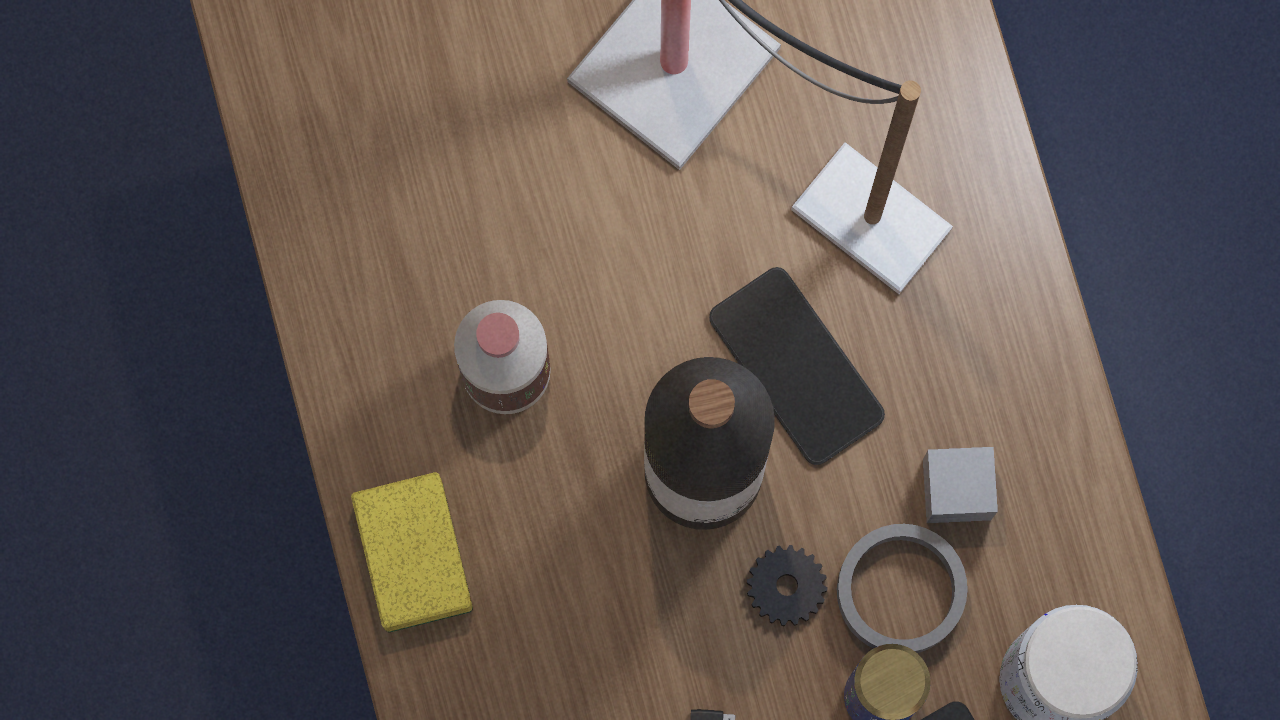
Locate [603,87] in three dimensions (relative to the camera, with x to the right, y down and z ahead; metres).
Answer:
(-0.027, -0.205, 2.566)

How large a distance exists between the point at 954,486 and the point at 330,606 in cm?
102.1

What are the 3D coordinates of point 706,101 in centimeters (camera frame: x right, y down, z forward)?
(5.0, -19.4, 256.4)

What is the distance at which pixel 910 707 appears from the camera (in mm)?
2365

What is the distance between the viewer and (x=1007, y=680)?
2445 mm

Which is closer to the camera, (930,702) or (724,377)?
(724,377)

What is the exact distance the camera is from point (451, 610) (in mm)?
2475

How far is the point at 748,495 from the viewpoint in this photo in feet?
7.961

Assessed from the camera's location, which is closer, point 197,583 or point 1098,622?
point 1098,622

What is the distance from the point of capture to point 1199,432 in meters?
3.367

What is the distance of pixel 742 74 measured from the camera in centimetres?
256.8

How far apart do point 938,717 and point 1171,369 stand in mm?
974

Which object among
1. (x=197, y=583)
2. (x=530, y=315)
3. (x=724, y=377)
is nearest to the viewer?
(x=724, y=377)

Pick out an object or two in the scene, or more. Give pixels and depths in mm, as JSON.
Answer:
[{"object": "sponge", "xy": [411, 552], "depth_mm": 2481}]

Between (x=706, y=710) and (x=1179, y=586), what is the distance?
0.977 meters

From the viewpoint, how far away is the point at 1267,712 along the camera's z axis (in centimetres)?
331.8

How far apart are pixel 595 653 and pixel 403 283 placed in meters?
0.313

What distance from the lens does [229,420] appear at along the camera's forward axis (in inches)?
132.69
